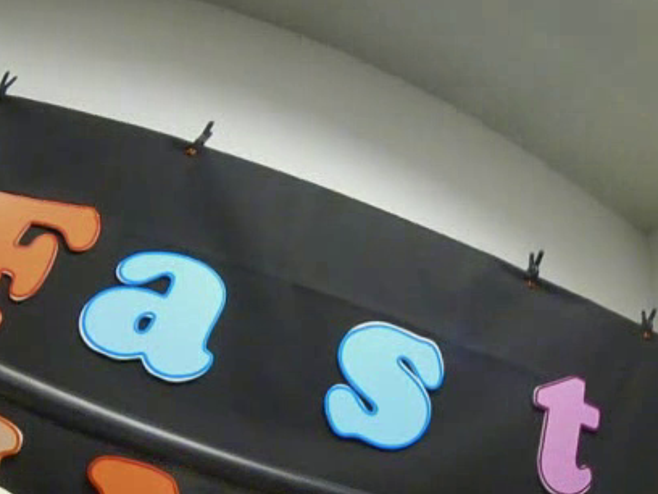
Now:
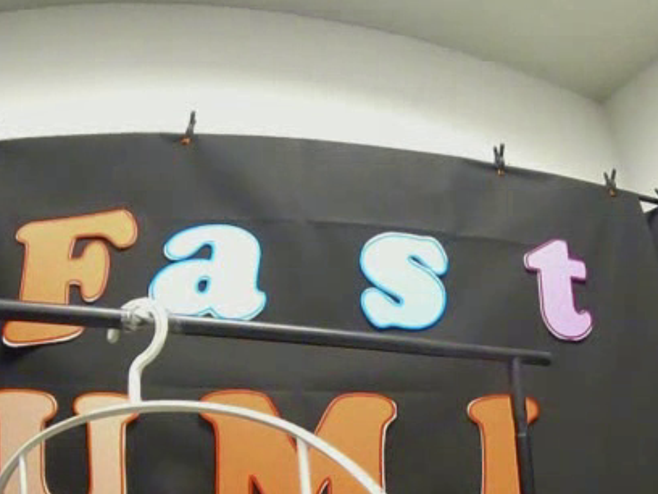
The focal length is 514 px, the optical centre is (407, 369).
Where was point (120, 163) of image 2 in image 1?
[114, 156]
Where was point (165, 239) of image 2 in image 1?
[123, 256]
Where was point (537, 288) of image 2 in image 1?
[540, 430]
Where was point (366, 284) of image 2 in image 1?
[339, 379]
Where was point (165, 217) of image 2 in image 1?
[134, 230]
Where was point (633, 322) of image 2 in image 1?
[636, 488]
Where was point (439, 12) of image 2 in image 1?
[515, 102]
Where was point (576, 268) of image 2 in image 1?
[589, 415]
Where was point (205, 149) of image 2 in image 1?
[209, 167]
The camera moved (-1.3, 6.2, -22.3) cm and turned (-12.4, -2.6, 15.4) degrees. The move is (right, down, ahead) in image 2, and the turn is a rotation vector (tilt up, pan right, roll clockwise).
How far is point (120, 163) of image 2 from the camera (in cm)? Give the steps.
Same point in image 1: (114, 156)
Lens distortion: too large to triangulate
Estimated depth ≈ 101.9 cm
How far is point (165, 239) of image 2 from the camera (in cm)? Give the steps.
Same point in image 1: (123, 256)
Lens distortion: too large to triangulate
Estimated depth ≈ 100.3 cm
